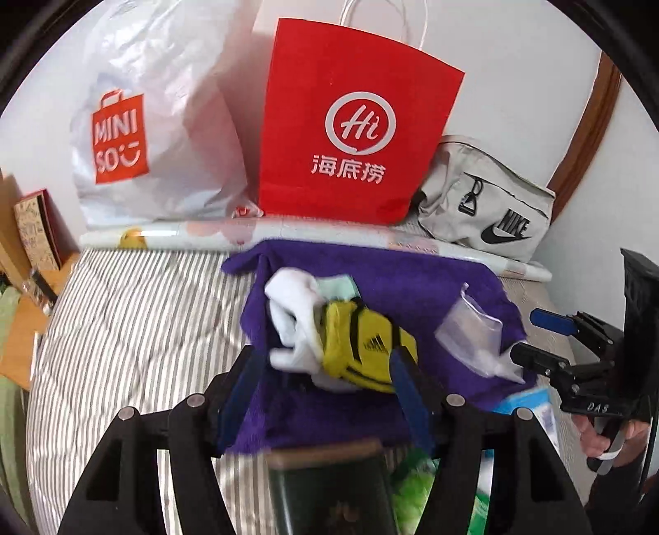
> For this image, determine the depth of the spot at pixel [305, 299].
about 21.3 cm
> How far back from the spot at pixel [317, 480] is the spot at pixel [431, 205] along the optical axis?
about 25.7 cm
> How do the spot at pixel [146, 129] and the spot at pixel [462, 99] compare, which is closer to the camera?
the spot at pixel [146, 129]
> The spot at pixel [146, 129] from the spot at pixel [317, 480], distance?
about 32.0 cm
> Depth of the spot at pixel [142, 395] from the viewer?
about 17.3 cm
> How far are the spot at pixel [431, 205] and the spot at pixel [384, 356] from each other?
about 28.3 cm
> How far does the spot at pixel [384, 356] lie from the point of view of this shot?
about 21.7 cm
